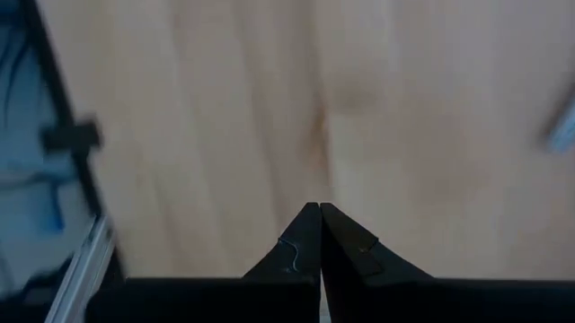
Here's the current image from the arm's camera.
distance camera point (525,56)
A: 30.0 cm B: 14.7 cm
B
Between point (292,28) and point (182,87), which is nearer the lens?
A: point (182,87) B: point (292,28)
B
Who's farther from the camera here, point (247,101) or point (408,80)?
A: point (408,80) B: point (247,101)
B
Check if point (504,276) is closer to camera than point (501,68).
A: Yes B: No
B
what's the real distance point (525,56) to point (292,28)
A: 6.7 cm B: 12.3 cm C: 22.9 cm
B
